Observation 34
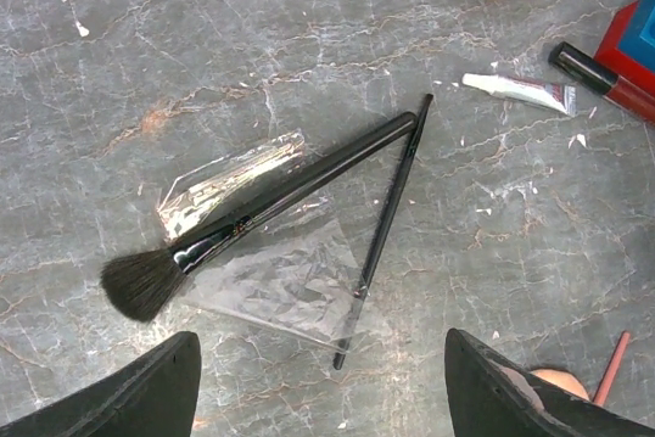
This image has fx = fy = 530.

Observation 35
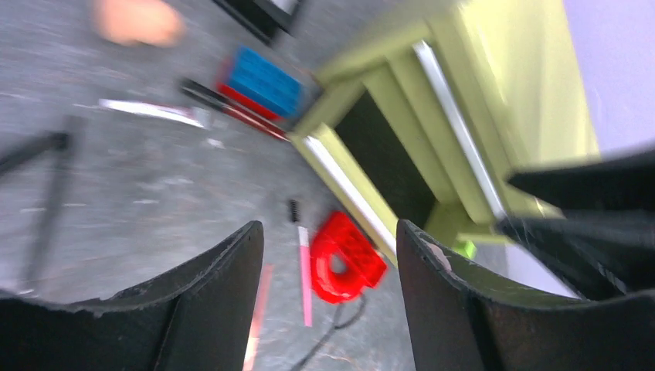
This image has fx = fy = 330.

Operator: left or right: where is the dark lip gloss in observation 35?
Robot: left
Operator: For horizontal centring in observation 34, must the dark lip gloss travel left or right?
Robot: left
